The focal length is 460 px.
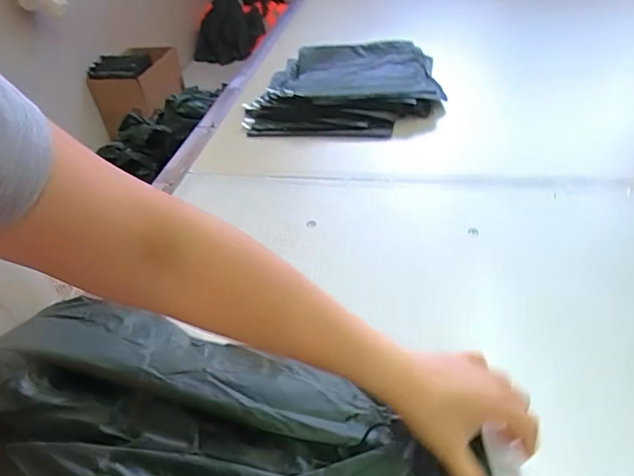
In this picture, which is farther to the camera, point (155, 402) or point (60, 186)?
point (155, 402)

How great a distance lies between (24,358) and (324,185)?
0.46 metres

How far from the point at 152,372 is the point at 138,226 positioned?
174 millimetres

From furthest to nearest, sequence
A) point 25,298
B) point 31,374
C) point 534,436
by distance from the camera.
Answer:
point 25,298, point 31,374, point 534,436

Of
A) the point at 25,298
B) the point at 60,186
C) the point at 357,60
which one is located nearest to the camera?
the point at 60,186

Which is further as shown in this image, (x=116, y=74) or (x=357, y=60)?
(x=116, y=74)

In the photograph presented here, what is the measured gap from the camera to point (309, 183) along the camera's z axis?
735 mm

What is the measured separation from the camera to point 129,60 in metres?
2.31

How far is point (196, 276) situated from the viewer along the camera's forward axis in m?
0.31

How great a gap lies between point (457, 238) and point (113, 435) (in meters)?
0.46

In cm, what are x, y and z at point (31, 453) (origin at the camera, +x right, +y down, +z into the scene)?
(-22.9, 17.2, 36.7)

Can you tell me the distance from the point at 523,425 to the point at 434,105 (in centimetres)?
64.8

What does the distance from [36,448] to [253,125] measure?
2.145 feet

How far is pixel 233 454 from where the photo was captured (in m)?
0.38

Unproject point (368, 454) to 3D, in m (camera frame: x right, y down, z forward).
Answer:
(0.041, 0.174, 0.373)

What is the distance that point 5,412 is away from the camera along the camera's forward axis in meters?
0.38

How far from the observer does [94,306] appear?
500 millimetres

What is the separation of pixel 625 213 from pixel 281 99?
0.60 m

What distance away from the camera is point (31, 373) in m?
0.41

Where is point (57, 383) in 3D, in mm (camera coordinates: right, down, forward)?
(-235, 132, 417)

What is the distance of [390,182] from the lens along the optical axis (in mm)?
715

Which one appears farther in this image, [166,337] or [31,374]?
[166,337]

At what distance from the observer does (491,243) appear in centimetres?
62.2
